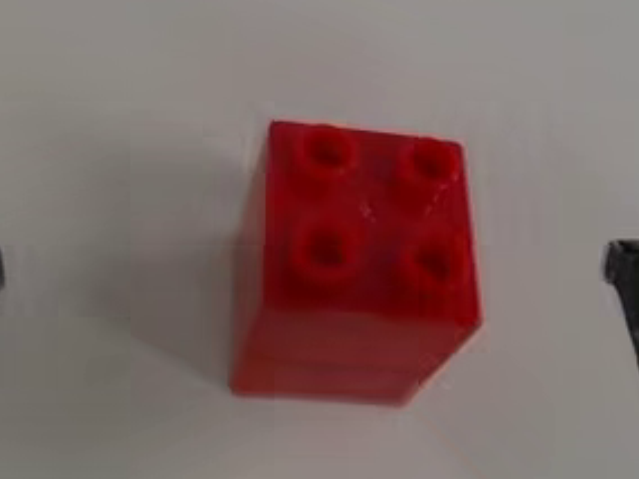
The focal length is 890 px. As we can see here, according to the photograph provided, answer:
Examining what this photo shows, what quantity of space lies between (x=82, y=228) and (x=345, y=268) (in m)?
0.06

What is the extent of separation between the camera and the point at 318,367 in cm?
14.5

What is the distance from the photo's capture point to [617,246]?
0.11 meters

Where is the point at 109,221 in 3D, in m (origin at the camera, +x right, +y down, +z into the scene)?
(-0.040, -0.004, 0.168)

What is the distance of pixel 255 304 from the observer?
0.13 metres

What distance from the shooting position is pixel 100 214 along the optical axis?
0.17 metres

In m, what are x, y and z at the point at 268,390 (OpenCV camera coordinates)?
(-0.009, 0.025, 0.153)

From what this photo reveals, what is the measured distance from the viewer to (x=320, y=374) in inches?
5.77

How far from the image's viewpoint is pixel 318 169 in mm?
132

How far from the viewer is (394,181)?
0.14 m

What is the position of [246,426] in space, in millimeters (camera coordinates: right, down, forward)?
(-13, 32, 152)

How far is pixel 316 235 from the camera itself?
12.9 centimetres

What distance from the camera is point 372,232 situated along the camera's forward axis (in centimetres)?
13.3
